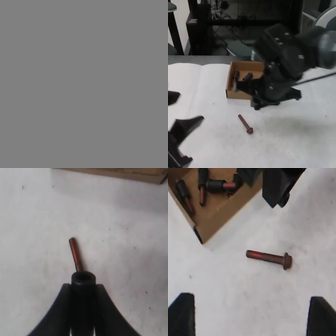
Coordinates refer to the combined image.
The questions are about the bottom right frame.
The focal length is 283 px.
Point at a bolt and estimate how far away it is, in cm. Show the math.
Position in the image: (268, 258)
Opposite edges: (251, 258), (292, 261)
Span in the image = √((292 - 251)² + (261 - 258)²) = 41 px
Real span ≈ 5.7 cm
Distance from the camera = focal length · real span / span in the image = 283 · 5.7 / 41 = 39.3 cm
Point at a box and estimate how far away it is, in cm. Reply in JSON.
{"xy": [215, 224], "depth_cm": 41.1}
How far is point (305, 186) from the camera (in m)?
0.439
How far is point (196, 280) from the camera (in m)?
0.394
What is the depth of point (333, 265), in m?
0.360
